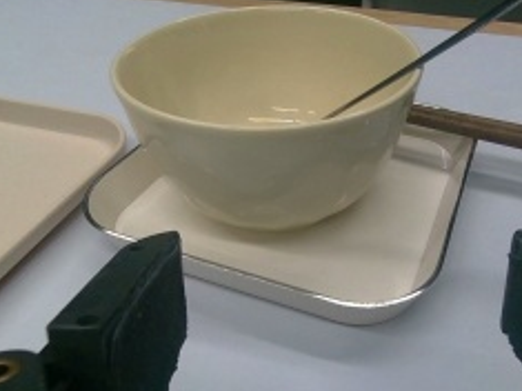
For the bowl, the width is 10 cm.
